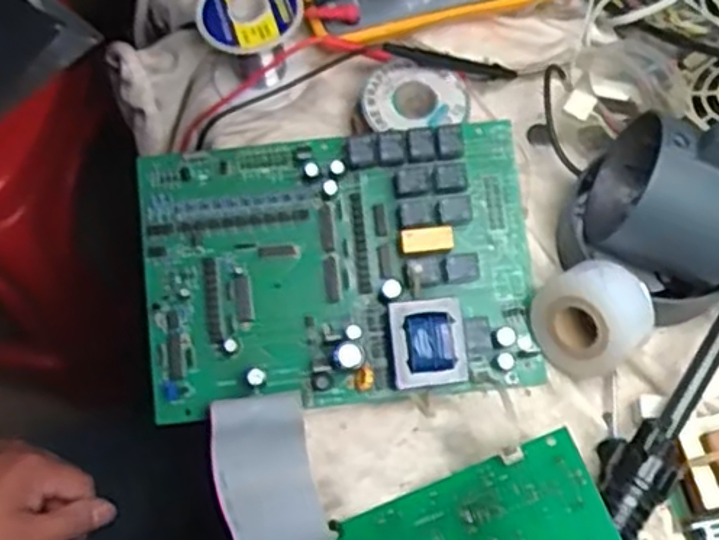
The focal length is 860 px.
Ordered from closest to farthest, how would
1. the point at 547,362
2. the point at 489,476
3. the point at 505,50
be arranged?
the point at 489,476 → the point at 547,362 → the point at 505,50

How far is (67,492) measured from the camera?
1.871 feet

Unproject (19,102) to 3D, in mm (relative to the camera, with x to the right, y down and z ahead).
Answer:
(-299, -147, 747)

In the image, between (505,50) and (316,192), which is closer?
(316,192)

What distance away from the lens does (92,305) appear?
0.94m

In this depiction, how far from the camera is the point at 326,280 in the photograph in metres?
0.51

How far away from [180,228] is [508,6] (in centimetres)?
26.6

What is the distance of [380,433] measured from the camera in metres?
0.49

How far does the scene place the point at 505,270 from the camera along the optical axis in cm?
51.1

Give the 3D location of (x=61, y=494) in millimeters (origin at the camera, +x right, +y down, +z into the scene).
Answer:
(-199, 150, 569)

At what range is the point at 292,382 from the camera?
0.50 meters

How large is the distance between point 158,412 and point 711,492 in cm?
30.6

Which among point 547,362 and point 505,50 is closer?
point 547,362

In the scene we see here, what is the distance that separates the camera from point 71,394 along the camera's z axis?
3.468 feet

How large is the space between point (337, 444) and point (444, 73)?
24.0 centimetres

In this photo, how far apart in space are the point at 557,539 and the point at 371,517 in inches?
3.85

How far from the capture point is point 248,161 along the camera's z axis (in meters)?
0.51

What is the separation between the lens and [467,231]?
0.51 metres

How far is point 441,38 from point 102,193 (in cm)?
45.4

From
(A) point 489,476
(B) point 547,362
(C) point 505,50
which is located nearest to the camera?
(A) point 489,476

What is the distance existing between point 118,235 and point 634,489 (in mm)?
629

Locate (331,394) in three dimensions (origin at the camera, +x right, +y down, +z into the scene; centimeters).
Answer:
(-1.6, 7.2, 49.7)

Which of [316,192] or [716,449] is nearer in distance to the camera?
[716,449]
